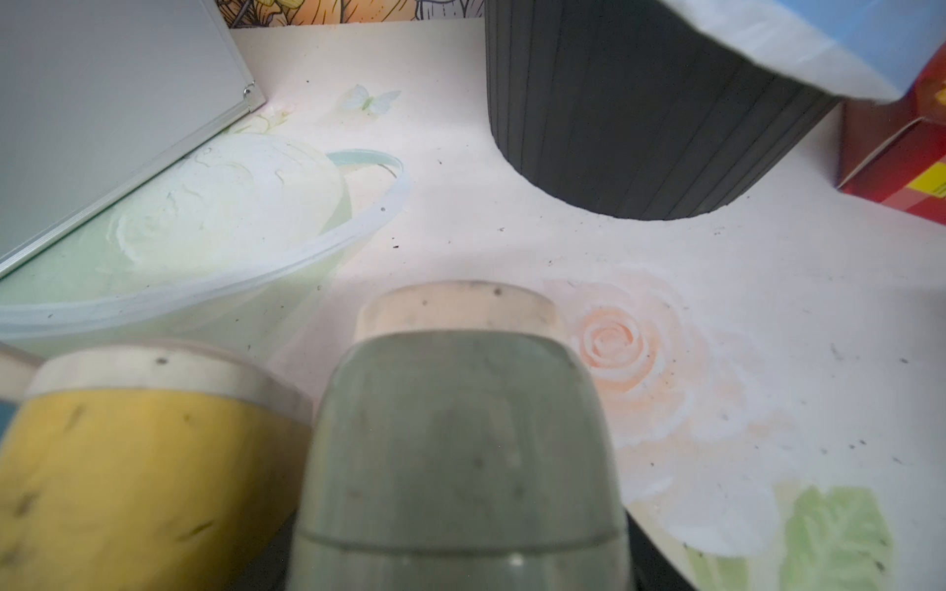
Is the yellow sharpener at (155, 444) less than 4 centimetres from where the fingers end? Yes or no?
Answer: No
